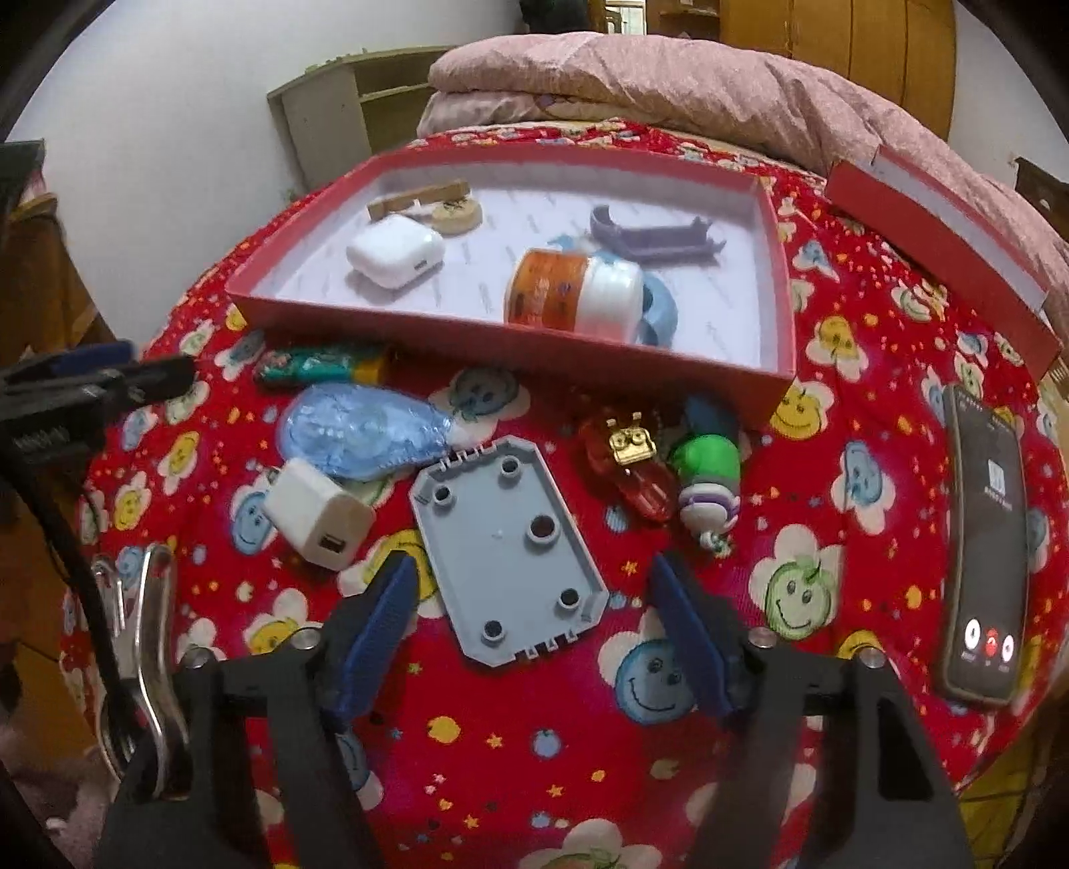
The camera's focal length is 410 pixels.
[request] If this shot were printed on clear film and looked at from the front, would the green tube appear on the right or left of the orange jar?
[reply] left
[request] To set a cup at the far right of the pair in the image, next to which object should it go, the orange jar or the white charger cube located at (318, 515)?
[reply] the orange jar
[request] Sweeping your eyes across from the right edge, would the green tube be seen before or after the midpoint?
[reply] after
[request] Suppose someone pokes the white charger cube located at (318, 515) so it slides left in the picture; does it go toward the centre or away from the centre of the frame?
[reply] away from the centre
